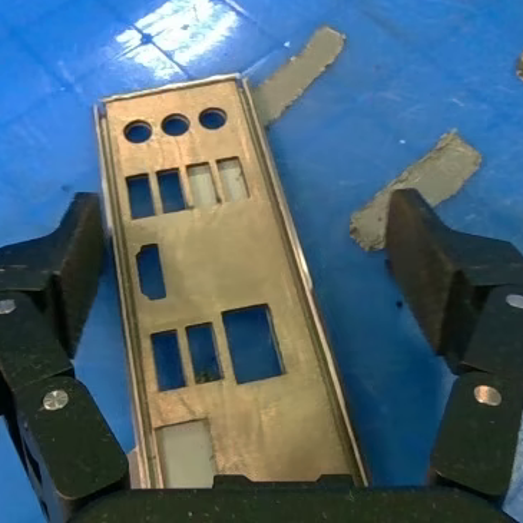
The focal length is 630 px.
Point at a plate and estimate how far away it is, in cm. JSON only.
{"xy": [225, 264], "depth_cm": 15.8}
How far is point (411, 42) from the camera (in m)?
0.19
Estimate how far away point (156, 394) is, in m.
0.14
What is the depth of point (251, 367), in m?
0.15
